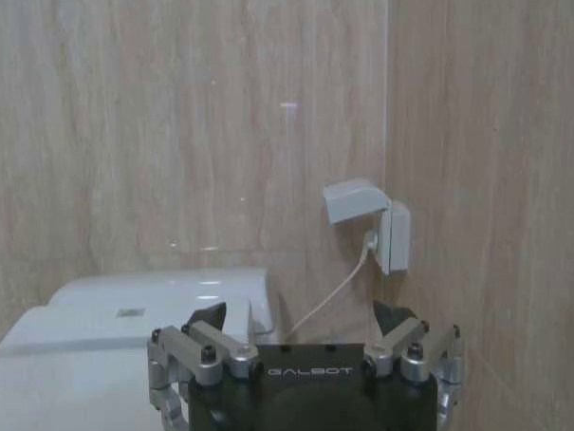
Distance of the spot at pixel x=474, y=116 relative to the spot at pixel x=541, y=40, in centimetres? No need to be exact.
About 10 cm.

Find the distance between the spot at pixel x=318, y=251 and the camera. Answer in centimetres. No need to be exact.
About 73 cm.

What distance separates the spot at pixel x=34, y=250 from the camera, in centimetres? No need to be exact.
About 72 cm.

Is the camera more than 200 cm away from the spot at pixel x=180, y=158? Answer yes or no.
No.

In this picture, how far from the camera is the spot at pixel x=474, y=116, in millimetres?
About 379 mm.

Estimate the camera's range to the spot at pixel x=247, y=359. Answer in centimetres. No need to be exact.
About 13 cm.

